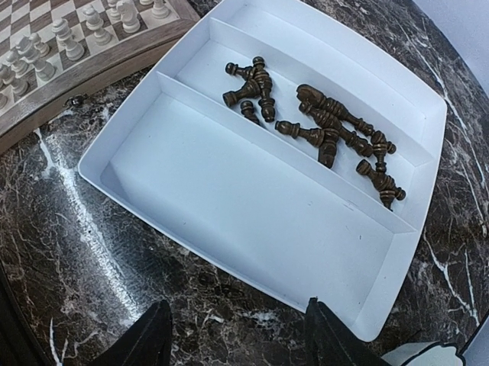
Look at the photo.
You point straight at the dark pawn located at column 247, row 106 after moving 0.01 m right and 0.05 m up.
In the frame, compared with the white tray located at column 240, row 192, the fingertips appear lower.
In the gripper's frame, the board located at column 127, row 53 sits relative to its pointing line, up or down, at 0.11 m up.
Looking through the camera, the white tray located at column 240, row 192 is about 0.21 m away.
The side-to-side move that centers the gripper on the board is 0.10 m left.
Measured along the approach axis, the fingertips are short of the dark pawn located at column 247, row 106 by 0.17 m.
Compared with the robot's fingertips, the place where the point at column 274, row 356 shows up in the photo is lower.
